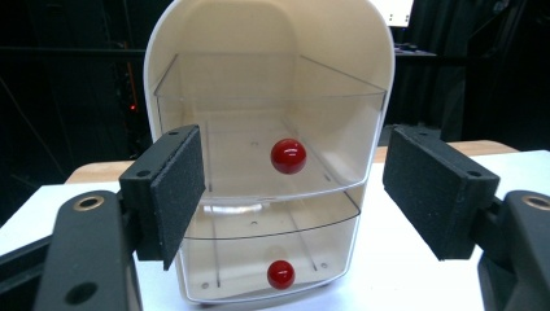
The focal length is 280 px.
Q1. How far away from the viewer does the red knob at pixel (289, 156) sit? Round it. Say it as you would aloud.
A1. Thirteen centimetres.

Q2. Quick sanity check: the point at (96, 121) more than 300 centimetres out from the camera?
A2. No.

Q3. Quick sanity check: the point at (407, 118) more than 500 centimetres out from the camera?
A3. No.

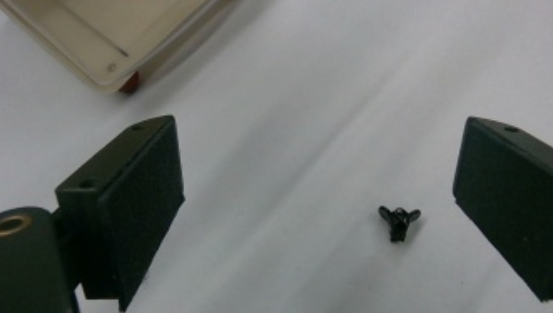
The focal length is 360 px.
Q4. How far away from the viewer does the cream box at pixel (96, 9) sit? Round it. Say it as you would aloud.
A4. Twenty-two centimetres.

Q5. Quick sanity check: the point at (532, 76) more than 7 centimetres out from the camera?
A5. Yes.

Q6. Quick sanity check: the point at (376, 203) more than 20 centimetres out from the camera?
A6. No.

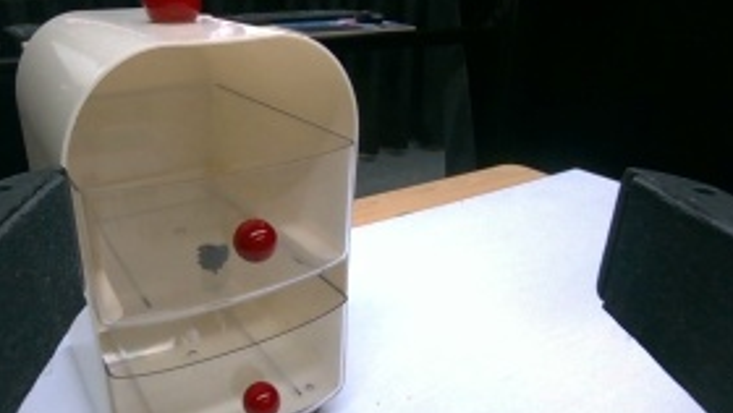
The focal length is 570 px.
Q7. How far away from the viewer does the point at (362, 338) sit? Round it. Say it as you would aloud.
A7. Thirty-nine centimetres.

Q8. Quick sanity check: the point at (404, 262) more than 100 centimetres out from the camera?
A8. No.

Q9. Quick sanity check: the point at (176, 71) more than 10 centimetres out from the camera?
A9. Yes.

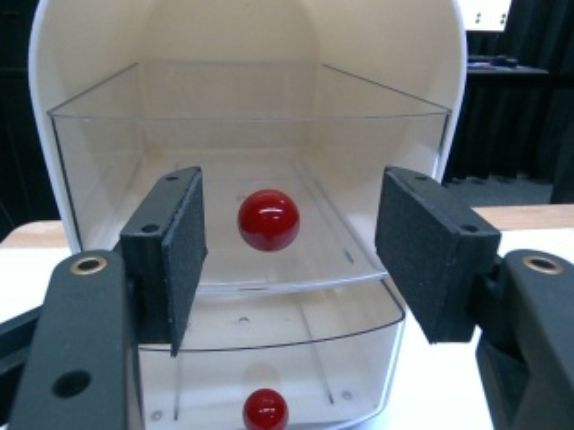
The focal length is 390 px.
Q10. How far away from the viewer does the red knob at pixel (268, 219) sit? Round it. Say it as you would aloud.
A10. Ten centimetres.

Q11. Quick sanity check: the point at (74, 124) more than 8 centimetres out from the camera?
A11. Yes.

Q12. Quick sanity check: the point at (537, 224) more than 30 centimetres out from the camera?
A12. Yes.

